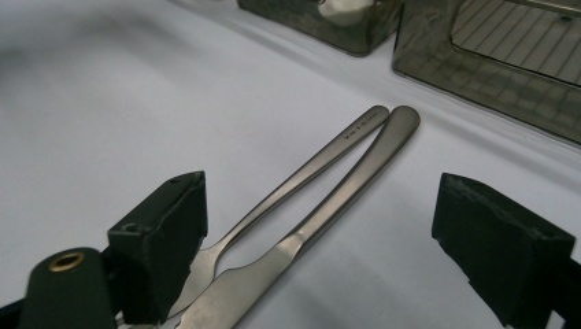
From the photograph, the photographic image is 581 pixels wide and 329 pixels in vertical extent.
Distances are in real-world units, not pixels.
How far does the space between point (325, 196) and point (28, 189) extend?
0.18 m

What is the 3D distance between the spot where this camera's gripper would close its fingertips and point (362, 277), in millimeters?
48

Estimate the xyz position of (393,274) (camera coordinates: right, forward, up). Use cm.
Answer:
(4.5, 12.7, -4.7)

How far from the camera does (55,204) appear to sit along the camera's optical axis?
0.548 feet

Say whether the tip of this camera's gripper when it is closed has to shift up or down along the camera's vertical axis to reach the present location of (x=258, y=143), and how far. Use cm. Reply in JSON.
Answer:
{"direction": "up", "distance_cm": 2.2}

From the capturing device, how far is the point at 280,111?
0.19m

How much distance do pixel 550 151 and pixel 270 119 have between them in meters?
0.16

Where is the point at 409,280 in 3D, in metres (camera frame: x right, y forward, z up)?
(0.050, 0.125, -0.048)

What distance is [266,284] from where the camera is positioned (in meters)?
0.13

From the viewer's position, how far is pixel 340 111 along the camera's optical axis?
0.620 feet

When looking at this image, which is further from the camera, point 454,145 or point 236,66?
point 236,66

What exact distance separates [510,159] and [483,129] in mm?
23

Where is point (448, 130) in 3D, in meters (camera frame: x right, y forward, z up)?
(0.092, 0.172, 0.020)

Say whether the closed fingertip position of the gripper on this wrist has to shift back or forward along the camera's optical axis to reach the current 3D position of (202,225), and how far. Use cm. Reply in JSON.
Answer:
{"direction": "back", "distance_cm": 2.3}

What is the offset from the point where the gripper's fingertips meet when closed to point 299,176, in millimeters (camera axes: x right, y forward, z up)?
(-4, 49, 3)

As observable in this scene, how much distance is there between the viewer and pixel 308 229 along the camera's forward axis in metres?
0.14

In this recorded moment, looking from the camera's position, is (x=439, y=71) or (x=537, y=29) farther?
(x=537, y=29)

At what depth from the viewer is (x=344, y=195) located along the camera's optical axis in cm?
14.9

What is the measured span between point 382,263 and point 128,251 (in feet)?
0.34

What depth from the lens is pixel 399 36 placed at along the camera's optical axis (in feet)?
0.61

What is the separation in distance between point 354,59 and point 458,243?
17.2 centimetres

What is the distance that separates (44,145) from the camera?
7.77 inches

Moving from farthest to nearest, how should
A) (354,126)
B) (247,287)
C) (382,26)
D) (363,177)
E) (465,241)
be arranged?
(382,26), (354,126), (363,177), (247,287), (465,241)

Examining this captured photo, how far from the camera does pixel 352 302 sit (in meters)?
0.12

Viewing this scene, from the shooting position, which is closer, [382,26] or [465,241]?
[465,241]

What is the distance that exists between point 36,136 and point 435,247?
0.26 meters

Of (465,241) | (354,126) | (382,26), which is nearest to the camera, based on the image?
(465,241)
